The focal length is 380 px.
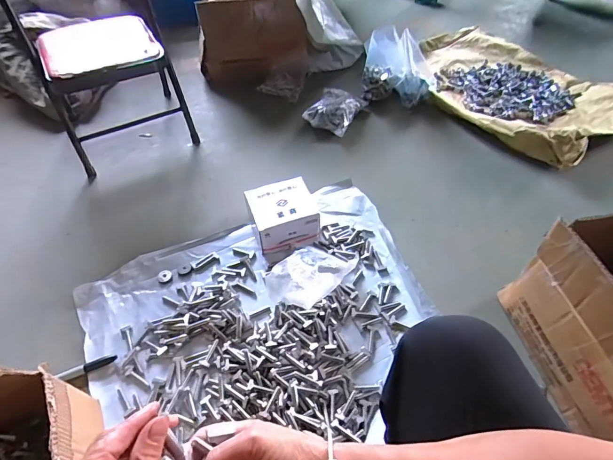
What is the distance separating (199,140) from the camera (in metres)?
1.15

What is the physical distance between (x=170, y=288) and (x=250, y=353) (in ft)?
0.83

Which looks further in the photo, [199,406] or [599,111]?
[599,111]

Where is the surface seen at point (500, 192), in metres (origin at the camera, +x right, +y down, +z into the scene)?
(0.511, -0.098, 0.988)

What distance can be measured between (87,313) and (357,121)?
2.982 ft

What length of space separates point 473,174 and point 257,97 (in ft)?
2.41

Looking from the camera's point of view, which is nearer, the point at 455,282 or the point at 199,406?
the point at 199,406

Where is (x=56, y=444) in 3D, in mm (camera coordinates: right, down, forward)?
(-323, 277, 486)

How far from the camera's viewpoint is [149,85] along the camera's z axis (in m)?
1.33

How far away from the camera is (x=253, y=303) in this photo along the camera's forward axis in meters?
0.80

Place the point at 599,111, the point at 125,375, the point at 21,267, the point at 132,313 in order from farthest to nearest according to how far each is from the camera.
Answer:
the point at 599,111, the point at 21,267, the point at 132,313, the point at 125,375

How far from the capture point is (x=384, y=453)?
28.0 centimetres

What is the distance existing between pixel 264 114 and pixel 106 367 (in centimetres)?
89.7

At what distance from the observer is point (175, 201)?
99.4 centimetres

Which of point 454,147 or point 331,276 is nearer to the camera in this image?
point 331,276

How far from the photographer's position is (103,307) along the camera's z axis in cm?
79.6

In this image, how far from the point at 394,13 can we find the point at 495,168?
47.93 inches

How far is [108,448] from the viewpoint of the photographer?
0.24m

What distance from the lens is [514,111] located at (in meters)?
1.16

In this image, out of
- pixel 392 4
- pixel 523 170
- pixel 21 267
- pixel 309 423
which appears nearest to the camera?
pixel 309 423

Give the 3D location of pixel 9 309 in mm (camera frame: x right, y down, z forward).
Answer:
(-640, 171, 811)

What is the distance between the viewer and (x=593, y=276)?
1.759ft

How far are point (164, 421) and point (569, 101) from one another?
1391mm
